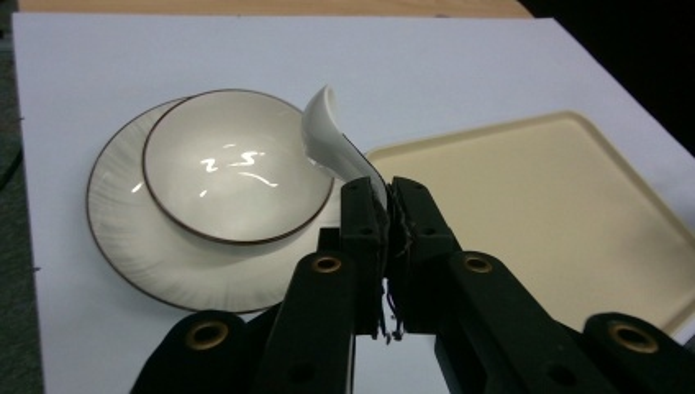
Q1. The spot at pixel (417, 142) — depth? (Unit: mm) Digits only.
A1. 361

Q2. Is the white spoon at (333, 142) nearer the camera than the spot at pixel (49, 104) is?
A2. yes

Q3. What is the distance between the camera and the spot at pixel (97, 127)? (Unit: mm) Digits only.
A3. 277

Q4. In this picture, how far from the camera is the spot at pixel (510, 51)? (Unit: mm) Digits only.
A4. 550

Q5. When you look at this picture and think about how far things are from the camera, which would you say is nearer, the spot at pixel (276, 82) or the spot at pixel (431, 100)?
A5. spot at pixel (276, 82)

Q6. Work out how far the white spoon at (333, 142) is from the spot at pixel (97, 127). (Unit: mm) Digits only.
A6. 230

